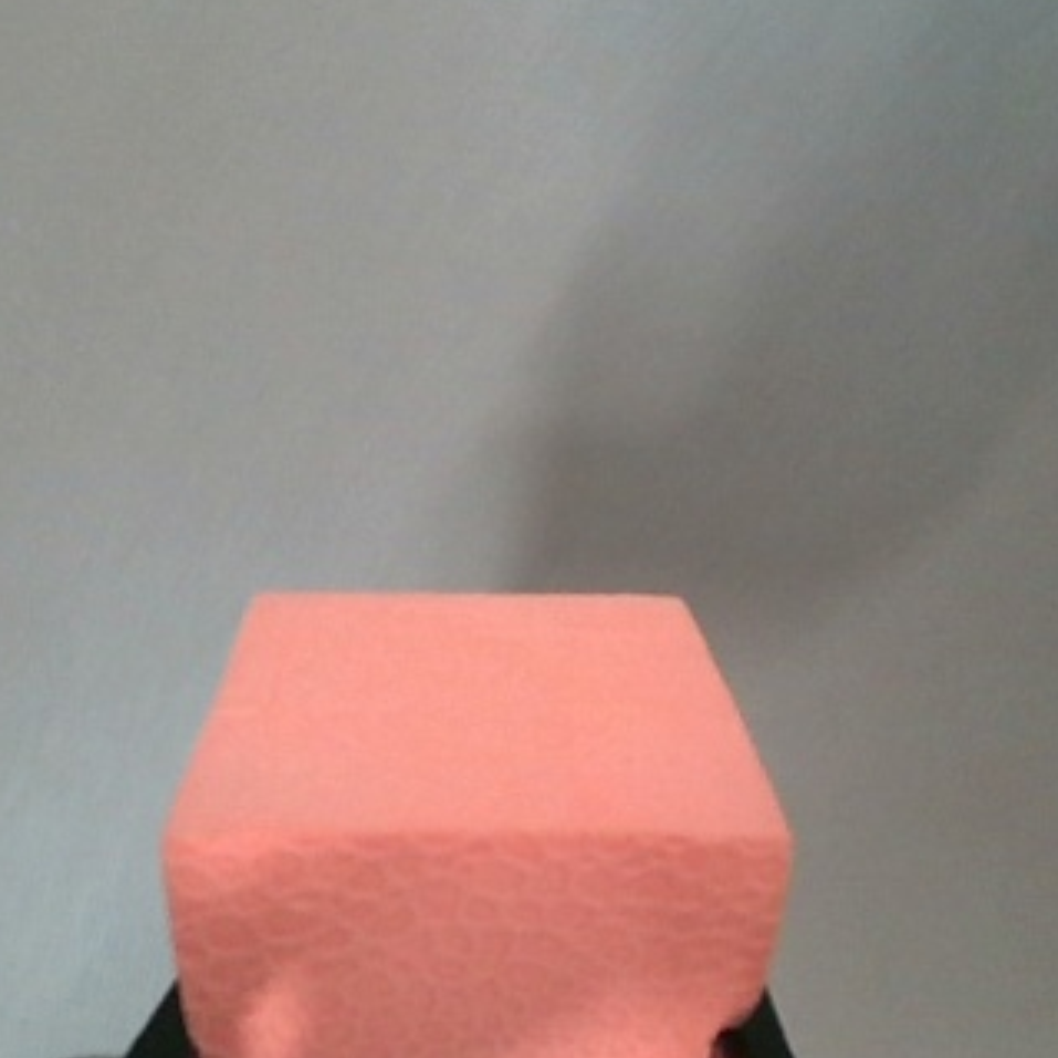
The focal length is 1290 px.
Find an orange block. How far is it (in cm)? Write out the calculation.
Pixel: (475, 840)
Edge pixels: (177, 951), (771, 951)
Span in the image = 771 - 177 = 594 px
Physical span ≈ 5.7 cm
Depth = focal length * physical span / span in the image = 1290 * 5.7 / 594 = 12.4 cm
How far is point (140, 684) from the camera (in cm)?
27.3
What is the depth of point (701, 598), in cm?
26.9
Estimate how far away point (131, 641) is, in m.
0.271
